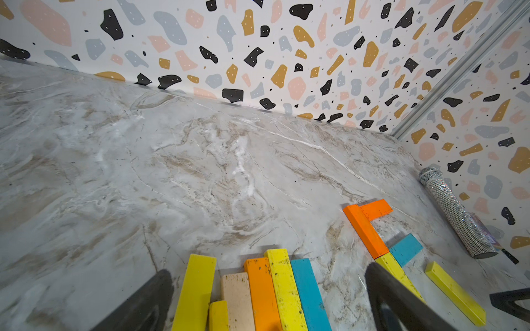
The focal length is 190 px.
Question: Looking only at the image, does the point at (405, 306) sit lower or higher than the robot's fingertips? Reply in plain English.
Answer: The point at (405, 306) is lower in the image.

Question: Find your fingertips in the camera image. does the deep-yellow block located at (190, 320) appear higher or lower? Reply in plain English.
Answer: The deep-yellow block located at (190, 320) is lower in the camera image.

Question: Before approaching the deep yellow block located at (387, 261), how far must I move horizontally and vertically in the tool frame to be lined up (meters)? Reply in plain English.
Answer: The in-plane displacement from the gripper axis to the deep yellow block located at (387, 261) amounts to 0.201 m right and 0.166 m down.

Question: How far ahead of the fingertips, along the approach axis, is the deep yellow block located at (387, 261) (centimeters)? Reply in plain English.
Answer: The fingertips would draw even with the deep yellow block located at (387, 261) after a forward move of 14.2 cm.

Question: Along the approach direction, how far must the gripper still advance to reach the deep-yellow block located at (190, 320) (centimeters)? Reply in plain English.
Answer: Along the tool axis, the deep-yellow block located at (190, 320) sits beyond the tool tip by 3.3 cm.

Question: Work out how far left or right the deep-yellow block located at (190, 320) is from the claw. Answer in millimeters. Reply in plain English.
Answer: The lateral offset of the deep-yellow block located at (190, 320) from the gripper fingertips is 66 mm left.

